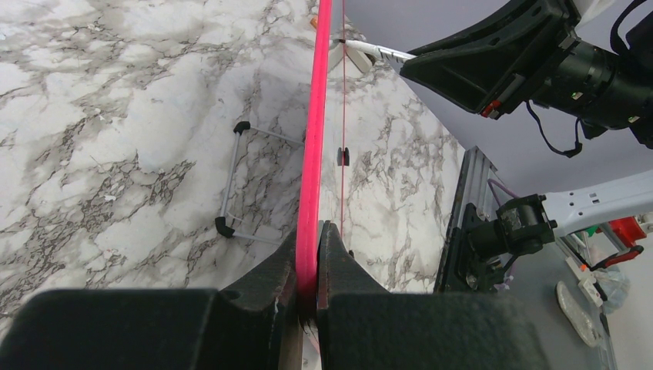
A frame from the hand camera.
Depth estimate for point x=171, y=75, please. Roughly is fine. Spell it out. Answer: Sixteen inches.
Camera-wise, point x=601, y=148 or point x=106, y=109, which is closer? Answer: Point x=106, y=109.
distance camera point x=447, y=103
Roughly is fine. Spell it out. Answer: Thirty-two inches.
